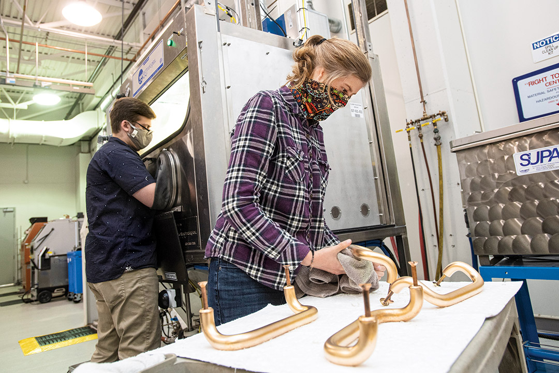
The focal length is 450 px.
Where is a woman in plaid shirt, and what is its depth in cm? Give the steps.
Position in the image: (281, 183)
Edge pixels: (232, 319), (328, 40)
Size in the image = √((328 − 232)² + (319 − 40)²) = 295 px
Actual size ≈ 94.6 cm
Depth = focal length × actual size ÷ size in the image = 450 × 94.6 ÷ 295 = 144.3 cm
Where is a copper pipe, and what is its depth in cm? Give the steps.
Position in the image: (258, 332)
Edge pixels: (205, 336), (317, 311)
Size in the image = √((317 − 205)² + (336 − 311)²) = 115 px
Actual size ≈ 22.7 cm
Depth = focal length × actual size ÷ size in the image = 450 × 22.7 ÷ 115 = 88.8 cm
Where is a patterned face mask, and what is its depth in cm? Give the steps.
Position in the image: (318, 99)
Edge pixels: (293, 94), (347, 104)
Size in the image = √((347 − 293)² + (104 − 94)²) = 55 px
Actual size ≈ 19.0 cm
Depth = focal length × actual size ÷ size in the image = 450 × 19.0 ÷ 55 = 155.5 cm
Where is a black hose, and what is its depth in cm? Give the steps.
Position in the image: (432, 198)
Edge pixels: (420, 125), (438, 279)
Size in the image = √((438 − 420)² + (279 − 125)²) = 155 px
Actual size ≈ 102.2 cm
Depth = focal length × actual size ÷ size in the image = 450 × 102.2 ÷ 155 = 296.7 cm
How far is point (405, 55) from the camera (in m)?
3.26
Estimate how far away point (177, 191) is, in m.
2.07
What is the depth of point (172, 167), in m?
2.08
